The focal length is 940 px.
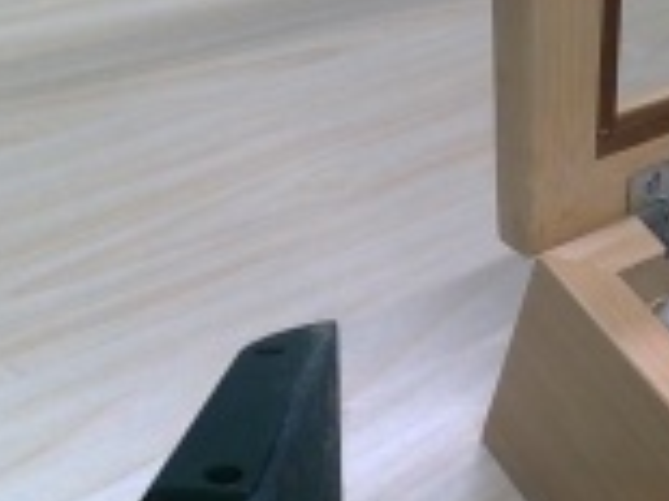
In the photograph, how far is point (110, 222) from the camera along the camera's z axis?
0.982 feet

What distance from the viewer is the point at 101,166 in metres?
0.316

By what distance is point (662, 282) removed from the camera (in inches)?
7.97

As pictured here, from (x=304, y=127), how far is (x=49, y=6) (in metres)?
0.111

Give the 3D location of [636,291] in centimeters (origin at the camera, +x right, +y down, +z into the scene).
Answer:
(6.6, 0.9, 19.9)

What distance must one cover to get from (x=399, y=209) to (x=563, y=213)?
0.115 m

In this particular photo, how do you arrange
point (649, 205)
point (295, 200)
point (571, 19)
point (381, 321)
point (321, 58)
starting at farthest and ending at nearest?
point (321, 58), point (295, 200), point (381, 321), point (649, 205), point (571, 19)

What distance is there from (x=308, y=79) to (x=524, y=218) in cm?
17.2

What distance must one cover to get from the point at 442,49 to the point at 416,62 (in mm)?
14

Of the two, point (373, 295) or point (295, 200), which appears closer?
point (373, 295)

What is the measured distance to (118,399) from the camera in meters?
0.255

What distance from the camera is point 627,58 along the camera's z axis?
0.208 m

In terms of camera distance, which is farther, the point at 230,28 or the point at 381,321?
the point at 230,28

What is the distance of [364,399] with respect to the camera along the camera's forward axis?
257mm

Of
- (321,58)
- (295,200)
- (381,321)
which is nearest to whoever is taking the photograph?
(381,321)

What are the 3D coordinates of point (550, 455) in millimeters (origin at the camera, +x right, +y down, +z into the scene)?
(52, 49, 217)

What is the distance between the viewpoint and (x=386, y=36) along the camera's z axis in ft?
1.224

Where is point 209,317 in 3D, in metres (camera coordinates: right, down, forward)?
(-0.035, 0.020, 0.275)

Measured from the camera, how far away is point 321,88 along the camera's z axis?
0.349 metres

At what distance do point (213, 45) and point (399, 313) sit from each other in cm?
14.0

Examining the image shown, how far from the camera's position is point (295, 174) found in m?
0.317

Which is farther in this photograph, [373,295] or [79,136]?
[79,136]

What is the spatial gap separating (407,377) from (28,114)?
0.523 ft
